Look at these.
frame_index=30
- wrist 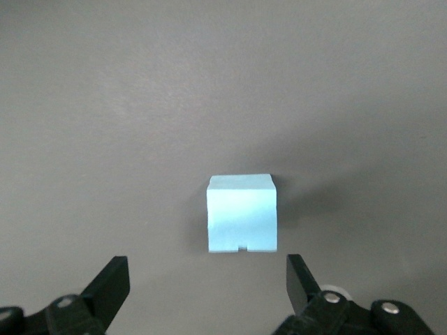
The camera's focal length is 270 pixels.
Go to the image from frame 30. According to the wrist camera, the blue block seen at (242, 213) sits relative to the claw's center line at 2.0cm up.
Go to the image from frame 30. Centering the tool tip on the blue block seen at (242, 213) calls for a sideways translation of 2.4cm to the right.
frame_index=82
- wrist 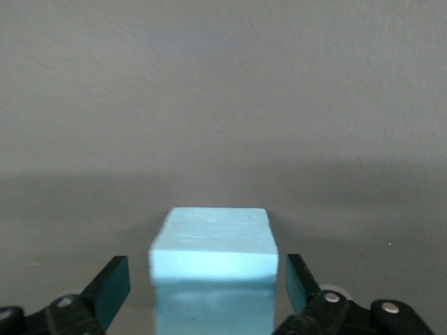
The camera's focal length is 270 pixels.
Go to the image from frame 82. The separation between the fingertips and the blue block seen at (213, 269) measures 3.2cm.
